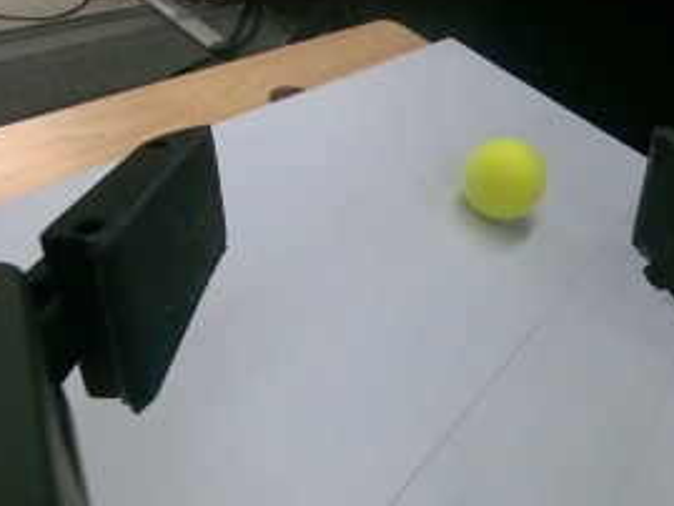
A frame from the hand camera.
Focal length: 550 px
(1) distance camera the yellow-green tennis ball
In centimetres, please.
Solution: 41.8 cm.
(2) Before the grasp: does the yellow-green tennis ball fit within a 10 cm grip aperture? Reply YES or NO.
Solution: YES.
